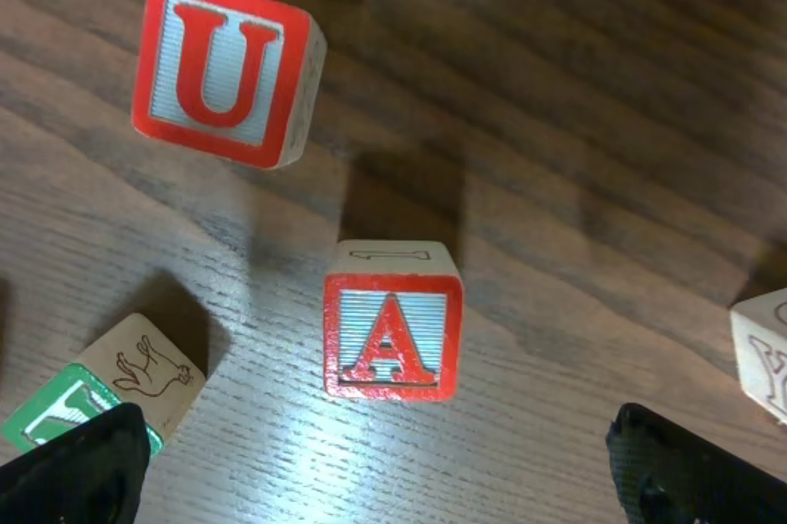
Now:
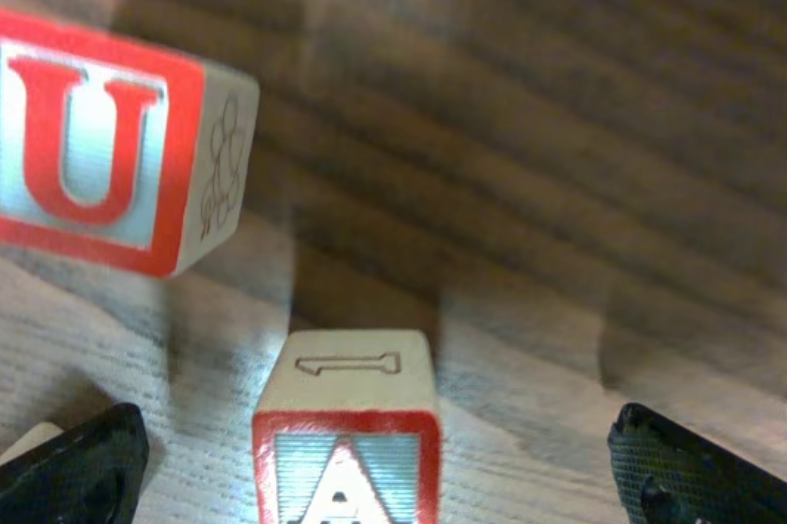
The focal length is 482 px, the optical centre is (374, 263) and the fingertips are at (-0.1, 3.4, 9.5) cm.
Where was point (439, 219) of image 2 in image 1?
[460, 152]
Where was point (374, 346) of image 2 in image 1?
[408, 247]
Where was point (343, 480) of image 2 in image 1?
[388, 332]
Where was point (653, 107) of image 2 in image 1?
[625, 68]
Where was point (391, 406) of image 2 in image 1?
[427, 272]
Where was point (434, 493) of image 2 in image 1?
[456, 344]
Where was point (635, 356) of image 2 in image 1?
[610, 268]
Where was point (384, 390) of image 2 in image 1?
[420, 266]
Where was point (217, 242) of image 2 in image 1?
[296, 157]
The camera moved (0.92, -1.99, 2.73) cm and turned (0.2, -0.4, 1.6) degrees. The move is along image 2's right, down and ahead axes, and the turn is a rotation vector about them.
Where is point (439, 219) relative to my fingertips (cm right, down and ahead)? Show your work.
Same point in image 1: (460, 152)
Lens distortion: small
With the camera's turn undone = (460, 152) rotated by (-0.2, 0.4, -1.6) degrees = (460, 151)
Shift in y = 151 − 219 = -68 px
Pixels from centre = 151 − 263 = -112 px
Depth = (focal length × move down − pixels from centre × move ahead) / shift = (482 × (-1.99) − (-112) × 2.73) / (-68) = (-959.18 − (-305.76)) / (-68) = -653.42 / (-68) = 9.6 cm
Right of the camera = (x − centre x) × depth / focal length = (439 − 374) × 9.6 / 482 = 1.3 cm
Down from the camera = (y − centre y) × depth / focal length = (219 − 263) × 9.6 / 482 = -0.9 cm
Offset = (right, down, depth) − fingertips = (1.3, -0.9, 9.6) − (-0.1, 3.4, 9.5) = (1.4, -4.3, 0.1) cm
Between the fingers? no
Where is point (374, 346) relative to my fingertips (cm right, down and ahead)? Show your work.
Same point in image 1: (408, 247)
Lens distortion: small
With the camera's turn undone = (408, 247) rotated by (-0.2, 0.4, -1.6) degrees = (411, 248)
Shift in y = 248 − 346 = -98 px
Pixels from centre = 248 − 263 = -15 px
Depth = (focal length × move down − pixels from centre × move ahead) / shift = (482 × (-1.99) − (-15) × 2.73) / (-98) = (-959.18 − (-40.95)) / (-98) = -918.23 / (-98) = 9.4 cm
Right of the camera = (x − centre x) × depth / focal length = (374 − 374) × 9.4 / 482 = 0.0 cm
Down from the camera = (y − centre y) × depth / focal length = (346 − 263) × 9.4 / 482 = 1.6 cm
Offset = (right, down, depth) − fingertips = (0.0, 1.6, 9.4) − (-0.1, 3.4, 9.5) = (0.1, -1.8, -0.1) cm
Between the fingers? maybe
